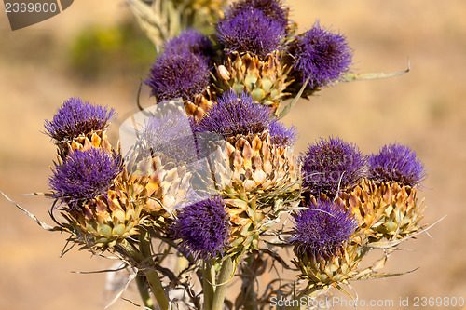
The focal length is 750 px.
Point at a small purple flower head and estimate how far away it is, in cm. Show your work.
Pixel: (235, 116)
Edges: (195, 125), (270, 113)
Span in pixels = √((270 - 195)² + (125 - 113)²) = 76 px
Real span ≈ 5.0 cm
Distance from the camera = focal length · real span / span in pixels = 750 · 5.0 / 76 = 49.3 cm
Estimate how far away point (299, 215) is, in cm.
50.3
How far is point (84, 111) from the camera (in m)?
0.499
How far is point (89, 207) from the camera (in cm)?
47.8
